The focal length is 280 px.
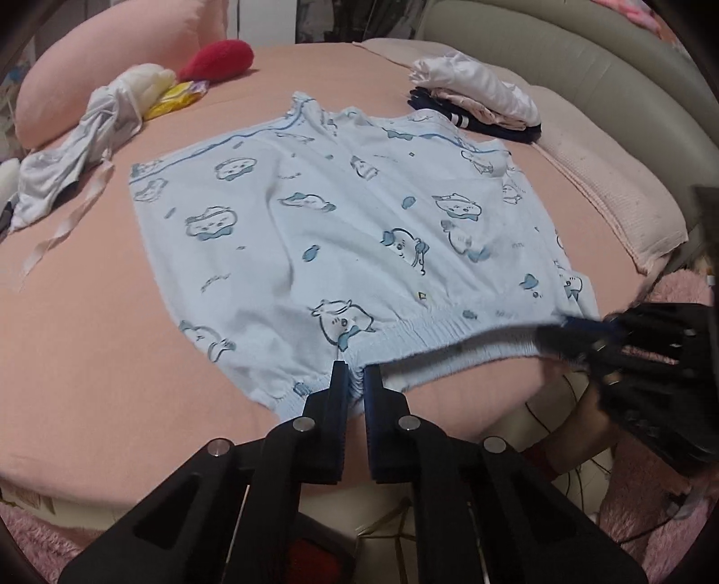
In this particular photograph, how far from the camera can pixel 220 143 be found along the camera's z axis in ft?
0.795

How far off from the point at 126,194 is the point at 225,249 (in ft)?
0.593

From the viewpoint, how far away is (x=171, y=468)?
9.9 centimetres

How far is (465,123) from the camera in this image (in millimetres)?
338

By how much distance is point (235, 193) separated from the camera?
0.192m

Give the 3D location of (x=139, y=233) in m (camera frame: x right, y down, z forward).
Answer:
(-0.178, -0.054, 0.175)

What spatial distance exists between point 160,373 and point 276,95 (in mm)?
447

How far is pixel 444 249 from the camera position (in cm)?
17.0

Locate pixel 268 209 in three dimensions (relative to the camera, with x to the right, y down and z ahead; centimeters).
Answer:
(-6.0, -6.3, 18.2)

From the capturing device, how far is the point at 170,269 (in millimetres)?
153

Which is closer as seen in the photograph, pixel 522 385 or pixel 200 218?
pixel 522 385

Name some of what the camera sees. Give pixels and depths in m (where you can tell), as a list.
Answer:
- crumpled white garment (81, 148)
- pink blanket (629, 202)
- pink pillow (113, 54)
- red plush (216, 61)
- yellow packet (180, 97): 0.330 m
- pink bed (90, 315)

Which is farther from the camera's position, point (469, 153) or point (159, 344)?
point (469, 153)

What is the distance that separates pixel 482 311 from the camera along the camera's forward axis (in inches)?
5.76

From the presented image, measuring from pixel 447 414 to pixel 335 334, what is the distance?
7.2 cm

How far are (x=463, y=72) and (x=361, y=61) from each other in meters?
0.490

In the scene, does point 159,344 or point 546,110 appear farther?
point 546,110

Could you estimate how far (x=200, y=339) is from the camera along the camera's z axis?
0.431ft
